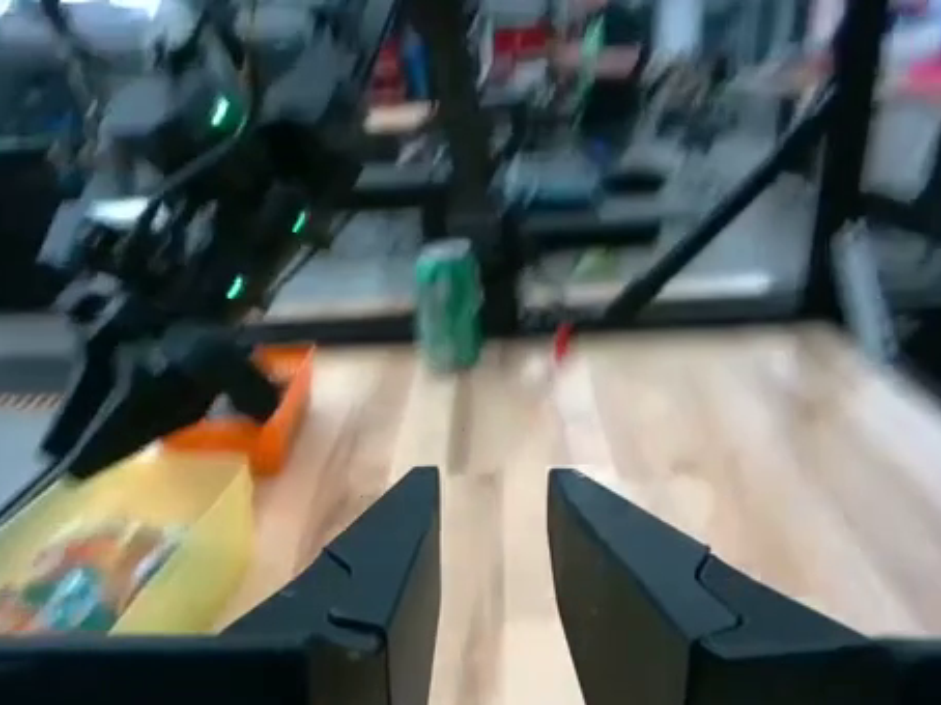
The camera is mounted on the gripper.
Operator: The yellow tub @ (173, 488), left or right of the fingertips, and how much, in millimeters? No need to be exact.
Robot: 192 mm to the left
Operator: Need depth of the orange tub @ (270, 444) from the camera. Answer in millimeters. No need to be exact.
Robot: approximately 535 mm
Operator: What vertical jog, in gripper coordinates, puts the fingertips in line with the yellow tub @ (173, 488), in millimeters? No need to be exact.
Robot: 172 mm down
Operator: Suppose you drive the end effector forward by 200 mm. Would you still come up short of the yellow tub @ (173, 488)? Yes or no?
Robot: yes
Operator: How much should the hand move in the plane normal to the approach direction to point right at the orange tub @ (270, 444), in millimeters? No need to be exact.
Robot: 143 mm to the left, then 176 mm down
